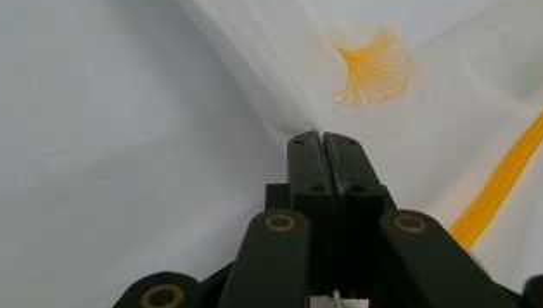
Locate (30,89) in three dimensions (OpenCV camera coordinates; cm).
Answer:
(-7.9, -2.1, 12.5)

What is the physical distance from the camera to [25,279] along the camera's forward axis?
0.367 feet

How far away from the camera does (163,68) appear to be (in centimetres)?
14.0

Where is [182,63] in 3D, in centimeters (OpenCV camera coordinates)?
(-3.3, -3.4, 14.1)

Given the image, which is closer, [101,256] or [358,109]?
[101,256]

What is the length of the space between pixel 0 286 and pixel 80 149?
1.78 inches

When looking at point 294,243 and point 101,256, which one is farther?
point 101,256

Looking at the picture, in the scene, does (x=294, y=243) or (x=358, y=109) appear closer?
(x=294, y=243)

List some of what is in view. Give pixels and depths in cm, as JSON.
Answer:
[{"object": "netting", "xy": [298, 116], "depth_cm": 13.7}]

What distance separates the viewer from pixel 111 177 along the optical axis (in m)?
0.125

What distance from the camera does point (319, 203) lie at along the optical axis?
8.3cm

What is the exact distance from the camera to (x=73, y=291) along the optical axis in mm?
114

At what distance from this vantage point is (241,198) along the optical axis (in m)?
0.137

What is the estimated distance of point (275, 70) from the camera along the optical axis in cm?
13.5

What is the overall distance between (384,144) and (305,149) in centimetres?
7.8

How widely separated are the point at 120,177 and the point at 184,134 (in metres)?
0.026

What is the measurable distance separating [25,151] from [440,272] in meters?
0.123

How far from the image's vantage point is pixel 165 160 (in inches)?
5.17
